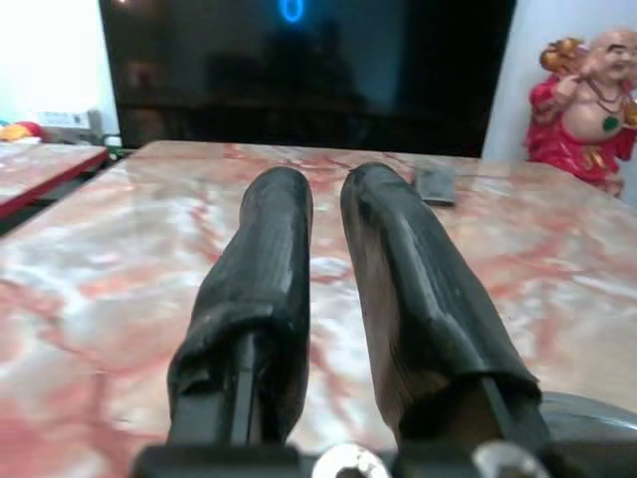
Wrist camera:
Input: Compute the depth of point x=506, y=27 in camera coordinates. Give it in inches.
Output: Around 39.5 inches.
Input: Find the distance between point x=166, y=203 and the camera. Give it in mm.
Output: About 527 millimetres from the camera.
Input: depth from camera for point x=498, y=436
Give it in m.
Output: Around 0.060 metres.
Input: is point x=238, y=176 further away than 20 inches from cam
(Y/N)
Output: Y
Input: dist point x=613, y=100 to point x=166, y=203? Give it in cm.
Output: Estimated: 111.6 centimetres.
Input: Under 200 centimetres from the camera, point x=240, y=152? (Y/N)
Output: Y
